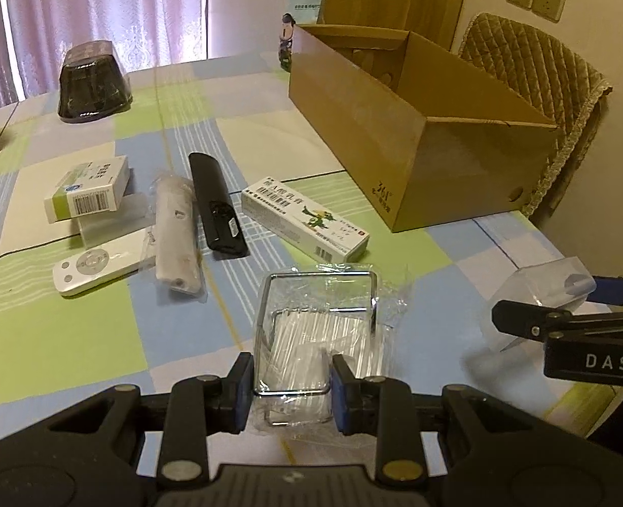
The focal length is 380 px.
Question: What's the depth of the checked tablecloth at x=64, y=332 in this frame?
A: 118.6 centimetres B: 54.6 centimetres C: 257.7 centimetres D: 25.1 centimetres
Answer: D: 25.1 centimetres

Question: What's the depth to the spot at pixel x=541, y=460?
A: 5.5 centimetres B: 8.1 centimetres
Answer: A: 5.5 centimetres

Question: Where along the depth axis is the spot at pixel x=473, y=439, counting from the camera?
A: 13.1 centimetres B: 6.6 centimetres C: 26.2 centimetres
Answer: B: 6.6 centimetres

